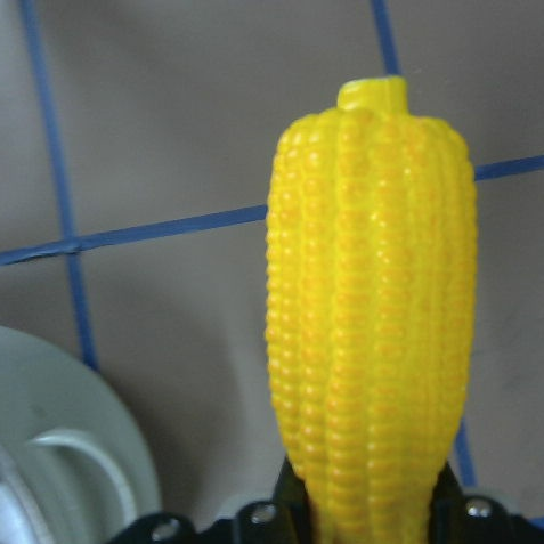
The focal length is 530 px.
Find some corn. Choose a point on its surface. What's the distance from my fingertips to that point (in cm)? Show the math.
Where the fingertips would meet: pixel (360, 464), depth ≈ 16.0 cm
Corn: pixel (371, 238), depth ≈ 11.5 cm
Forward = object depth - fingertip depth = 11.5 - 16.0 = -4.5 cm
Right of the fingertips ≈ -0.1 cm
Down from the fingertips ≈ -6.5 cm
Distance = √(forward² + right² + down²) = √((-4.5)² + (-0.1)² + (-6.5)²) = 7.9 cm
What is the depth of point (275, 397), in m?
0.128
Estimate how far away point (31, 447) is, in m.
0.256
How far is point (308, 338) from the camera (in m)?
0.119
